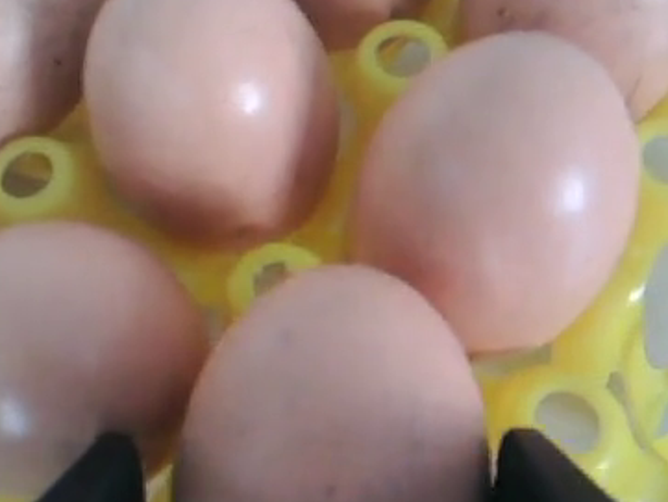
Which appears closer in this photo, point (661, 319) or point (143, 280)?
point (143, 280)

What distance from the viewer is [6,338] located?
0.388ft

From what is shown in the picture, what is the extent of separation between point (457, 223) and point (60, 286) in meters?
0.055

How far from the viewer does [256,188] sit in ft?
0.483

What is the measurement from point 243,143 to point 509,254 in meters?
0.045

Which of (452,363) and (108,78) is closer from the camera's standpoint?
(452,363)

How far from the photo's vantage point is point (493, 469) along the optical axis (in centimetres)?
11.5

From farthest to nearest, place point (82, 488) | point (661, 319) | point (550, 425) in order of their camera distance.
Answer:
point (661, 319), point (550, 425), point (82, 488)

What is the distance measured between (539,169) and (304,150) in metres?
0.041

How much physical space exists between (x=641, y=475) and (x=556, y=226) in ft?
0.146

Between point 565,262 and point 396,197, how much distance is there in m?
0.026

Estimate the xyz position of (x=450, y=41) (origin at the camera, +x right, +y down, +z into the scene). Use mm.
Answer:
(22, -40, 177)

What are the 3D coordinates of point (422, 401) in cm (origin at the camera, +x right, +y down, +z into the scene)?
(1.0, 1.7, 10.6)

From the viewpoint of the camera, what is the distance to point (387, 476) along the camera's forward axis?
0.102 meters

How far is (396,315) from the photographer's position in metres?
0.113

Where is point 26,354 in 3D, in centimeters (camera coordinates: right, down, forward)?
(-4.0, 1.3, 11.8)

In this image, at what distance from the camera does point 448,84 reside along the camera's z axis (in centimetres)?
13.4

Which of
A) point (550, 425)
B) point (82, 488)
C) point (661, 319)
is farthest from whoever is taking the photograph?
point (661, 319)

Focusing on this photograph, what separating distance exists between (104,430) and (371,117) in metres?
0.074

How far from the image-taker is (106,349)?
0.394 feet

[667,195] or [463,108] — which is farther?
[667,195]

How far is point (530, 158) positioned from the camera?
12.6 centimetres

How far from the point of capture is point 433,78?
0.448 ft
